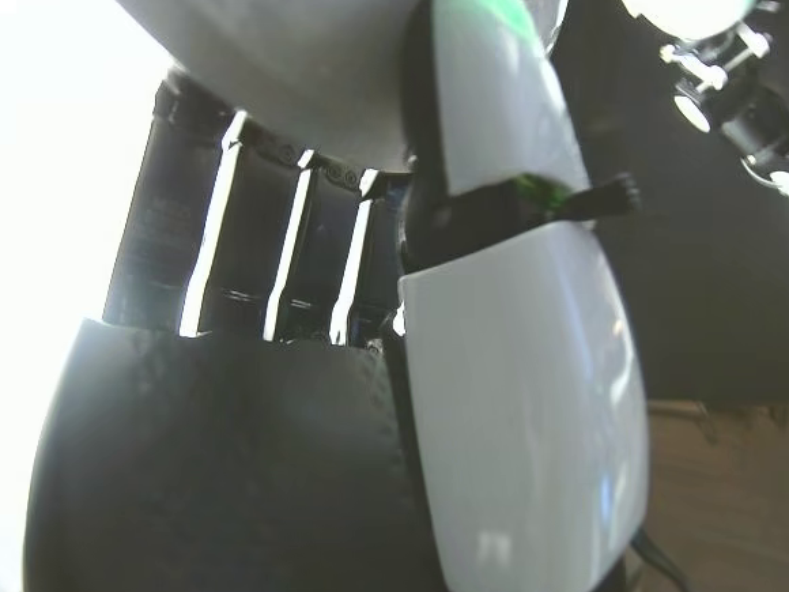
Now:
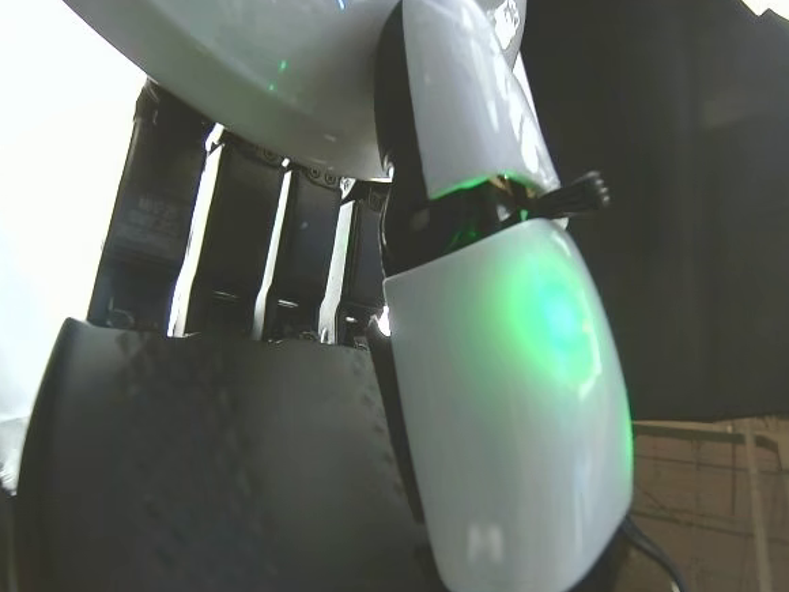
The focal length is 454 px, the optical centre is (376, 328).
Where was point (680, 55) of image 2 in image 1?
[579, 57]
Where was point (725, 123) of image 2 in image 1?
[606, 130]
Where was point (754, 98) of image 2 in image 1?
[633, 112]
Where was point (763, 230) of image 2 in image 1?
[622, 234]
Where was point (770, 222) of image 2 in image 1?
[629, 227]
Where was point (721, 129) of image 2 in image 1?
[602, 135]
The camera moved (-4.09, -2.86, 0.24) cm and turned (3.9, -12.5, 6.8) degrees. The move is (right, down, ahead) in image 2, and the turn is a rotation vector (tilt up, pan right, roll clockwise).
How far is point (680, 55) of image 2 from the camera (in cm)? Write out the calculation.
Same point in image 1: (579, 57)
Lens distortion: too large to triangulate
Depth ≈ 84.6 cm
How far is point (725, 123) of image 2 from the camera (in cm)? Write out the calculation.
Same point in image 1: (606, 130)
Lens distortion: too large to triangulate
Depth ≈ 85.4 cm
